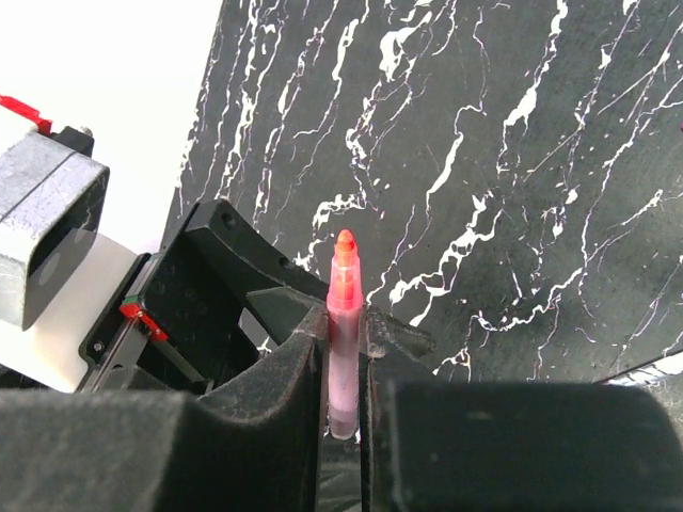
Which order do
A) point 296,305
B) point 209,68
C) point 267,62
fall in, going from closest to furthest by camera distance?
point 296,305, point 267,62, point 209,68

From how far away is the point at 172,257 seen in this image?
18.1cm

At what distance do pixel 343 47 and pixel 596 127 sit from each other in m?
0.23

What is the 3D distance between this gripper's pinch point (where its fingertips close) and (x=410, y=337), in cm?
6.8

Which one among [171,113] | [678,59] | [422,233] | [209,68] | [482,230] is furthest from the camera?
[171,113]

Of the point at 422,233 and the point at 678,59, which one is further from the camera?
the point at 422,233

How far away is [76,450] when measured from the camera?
3.2 cm

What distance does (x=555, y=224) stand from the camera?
0.943ft

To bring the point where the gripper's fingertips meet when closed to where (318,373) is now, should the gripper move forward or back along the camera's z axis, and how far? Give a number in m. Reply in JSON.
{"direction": "back", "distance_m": 0.061}

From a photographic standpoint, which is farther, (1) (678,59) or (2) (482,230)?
(2) (482,230)

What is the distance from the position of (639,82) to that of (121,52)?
505mm

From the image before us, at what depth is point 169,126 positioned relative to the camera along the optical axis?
588mm

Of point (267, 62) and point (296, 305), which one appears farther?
point (267, 62)

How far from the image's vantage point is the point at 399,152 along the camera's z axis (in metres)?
0.37

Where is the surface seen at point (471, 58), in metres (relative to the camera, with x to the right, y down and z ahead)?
(0.093, -0.141, 0.326)

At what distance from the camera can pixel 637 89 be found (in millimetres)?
257

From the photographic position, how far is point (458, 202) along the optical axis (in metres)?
0.33

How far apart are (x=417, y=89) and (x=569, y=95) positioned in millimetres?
115

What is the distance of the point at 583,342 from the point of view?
277 millimetres

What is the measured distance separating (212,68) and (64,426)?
0.56 meters

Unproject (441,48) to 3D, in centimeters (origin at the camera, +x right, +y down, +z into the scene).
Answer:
(7.5, -15.5, 34.1)

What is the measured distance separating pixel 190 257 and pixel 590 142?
0.24m

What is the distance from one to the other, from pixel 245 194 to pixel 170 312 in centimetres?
34.0

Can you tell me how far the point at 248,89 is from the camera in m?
0.49

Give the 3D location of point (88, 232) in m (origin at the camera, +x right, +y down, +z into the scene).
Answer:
(-0.082, -0.008, 0.154)

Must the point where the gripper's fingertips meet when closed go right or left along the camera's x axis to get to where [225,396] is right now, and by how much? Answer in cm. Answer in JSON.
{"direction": "left", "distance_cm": 2.0}

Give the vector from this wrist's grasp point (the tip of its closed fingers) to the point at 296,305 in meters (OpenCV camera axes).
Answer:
(-0.020, 0.002, 0.051)
